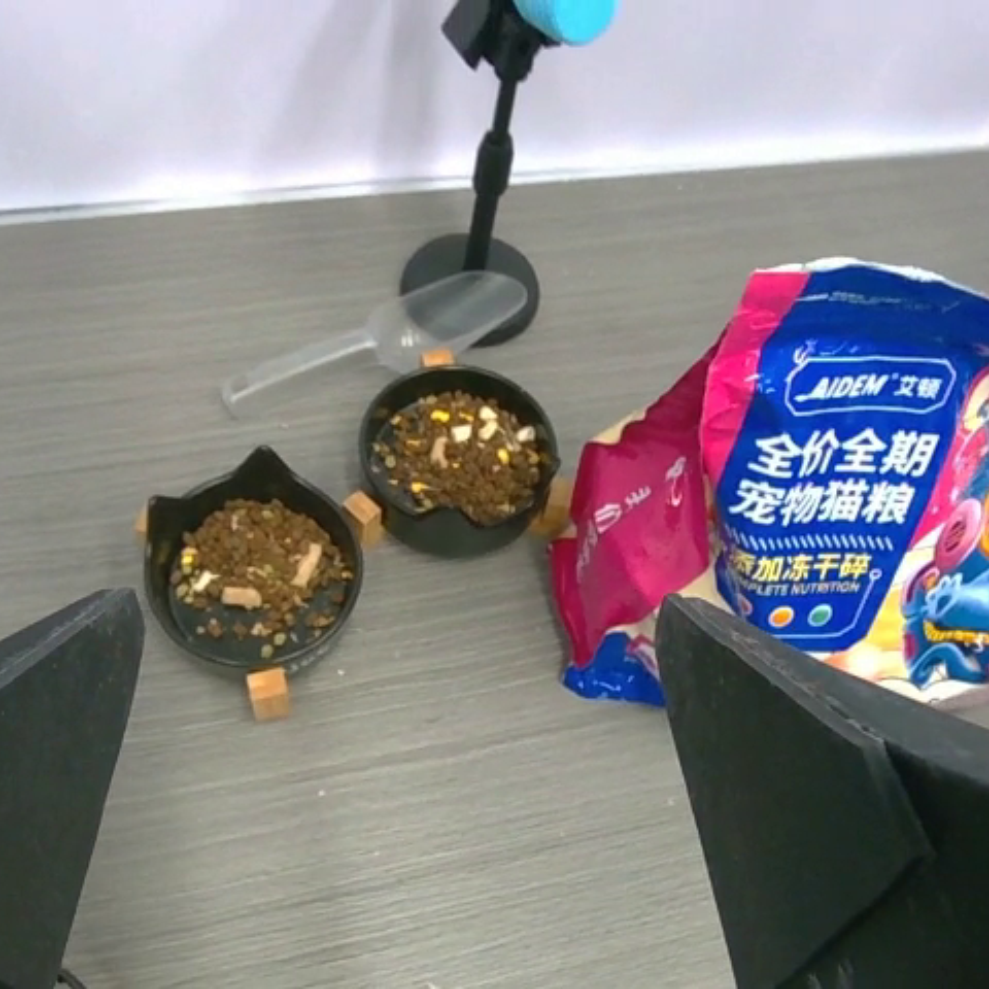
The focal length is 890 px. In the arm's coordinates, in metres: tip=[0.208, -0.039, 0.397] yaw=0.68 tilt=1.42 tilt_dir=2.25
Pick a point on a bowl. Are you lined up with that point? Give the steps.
Bowl: pixel (433, 530)
Where the gripper would land if lowered vertically: (352, 907)
Gap right in the image ≈ 0.043 m
Gap up in the image ≈ 0.215 m
Image right, in the arm's axes = (cos(yaw), sin(yaw)) = (cos(0.68), sin(0.68)) = (0.778, 0.629)
Image up, in the arm's axes = (-sin(yaw), cos(yaw)) = (-0.629, 0.778)
Move = gap right × image right + gap up × image up = 0.043 × (0.778, 0.629) + 0.215 × (-0.629, 0.778) = (-0.102, 0.194) m
New position = tip + move = (0.208, -0.039) + (-0.102, 0.194) = (0.106, 0.155) m
Distance to move = √((-0.102)² + 0.194²) = 0.219 m
Lined up (within 0.02 m)? 0.219 ≥ 0.02, so no
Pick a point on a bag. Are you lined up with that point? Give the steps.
Bag: pixel (924, 474)
Where the gripper would land if lowered vertically: (352, 907)
Gap right in the image ≈ 0.235 m
Gap up in the image ≈ 0.144 m
Image right, in the arm's axes = (cos(yaw), sin(yaw)) = (cos(0.68), sin(0.68)) = (0.778, 0.629)
Image up, in the arm's axes = (-sin(yaw), cos(yaw)) = (-0.629, 0.778)
Move = gap right × image right + gap up × image up = 0.235 × (0.778, 0.629) + 0.144 × (-0.629, 0.778) = (0.092, 0.260) m
New position = tip + move = (0.208, -0.039) + (0.092, 0.260) = (0.300, 0.221) m
Distance to move = √(0.092² + 0.260²) = 0.276 m
Lined up (within 0.02 m)? 0.276 ≥ 0.02, so no
